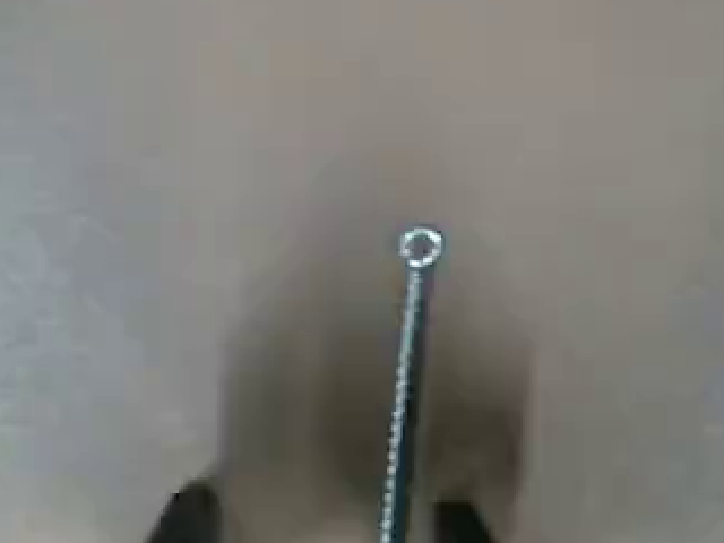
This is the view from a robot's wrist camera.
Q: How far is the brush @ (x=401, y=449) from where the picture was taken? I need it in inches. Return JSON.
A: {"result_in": 6.1}
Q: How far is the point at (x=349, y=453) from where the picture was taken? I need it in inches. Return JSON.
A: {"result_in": 6.1}
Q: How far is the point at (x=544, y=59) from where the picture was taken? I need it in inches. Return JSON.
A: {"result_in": 5.5}
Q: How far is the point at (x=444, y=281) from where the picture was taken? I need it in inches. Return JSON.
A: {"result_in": 5.8}
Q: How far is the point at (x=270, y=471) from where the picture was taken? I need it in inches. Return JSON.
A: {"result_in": 6.2}
